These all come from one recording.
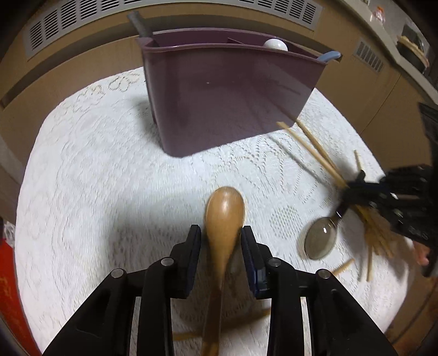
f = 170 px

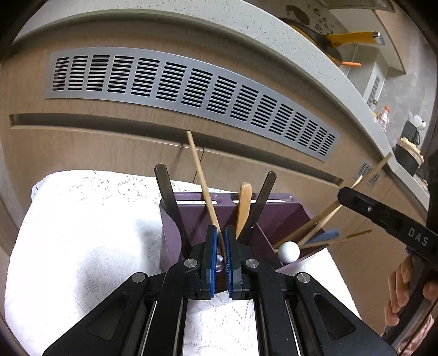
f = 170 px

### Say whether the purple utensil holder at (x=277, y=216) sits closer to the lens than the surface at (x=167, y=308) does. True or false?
false

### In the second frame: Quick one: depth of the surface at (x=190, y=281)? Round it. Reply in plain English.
I'd say 7 centimeters.

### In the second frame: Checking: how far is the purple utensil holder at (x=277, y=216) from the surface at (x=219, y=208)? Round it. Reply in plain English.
~9 centimeters

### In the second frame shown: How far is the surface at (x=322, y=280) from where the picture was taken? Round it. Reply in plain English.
Its depth is about 24 centimeters.

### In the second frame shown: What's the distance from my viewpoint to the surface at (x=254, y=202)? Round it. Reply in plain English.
Close to 18 centimeters.

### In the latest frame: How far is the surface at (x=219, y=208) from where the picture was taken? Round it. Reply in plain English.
Roughly 16 centimeters from the viewpoint.

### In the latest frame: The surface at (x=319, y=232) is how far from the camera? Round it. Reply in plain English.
Around 19 centimeters.

